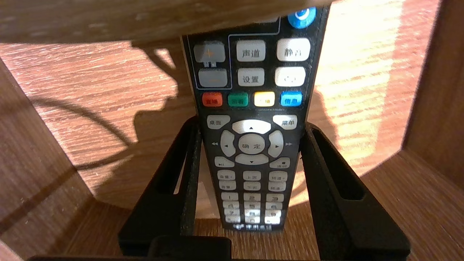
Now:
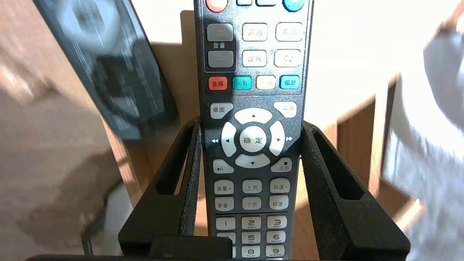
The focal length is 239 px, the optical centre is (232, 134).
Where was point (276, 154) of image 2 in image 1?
moved
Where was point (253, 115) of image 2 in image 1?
moved
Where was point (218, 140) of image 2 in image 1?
moved
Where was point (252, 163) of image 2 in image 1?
moved
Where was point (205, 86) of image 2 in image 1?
moved
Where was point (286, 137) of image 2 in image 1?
moved
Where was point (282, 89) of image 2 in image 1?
moved
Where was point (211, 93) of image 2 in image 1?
moved
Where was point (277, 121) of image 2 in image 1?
moved
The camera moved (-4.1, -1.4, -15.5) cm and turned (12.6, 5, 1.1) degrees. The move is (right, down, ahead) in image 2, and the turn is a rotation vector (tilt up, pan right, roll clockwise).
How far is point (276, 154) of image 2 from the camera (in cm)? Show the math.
Same point in image 1: it moved, so can't triangulate
Depth ≈ 12.3 cm
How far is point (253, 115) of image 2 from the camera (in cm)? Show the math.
Same point in image 1: it moved, so can't triangulate
Depth ≈ 11.7 cm
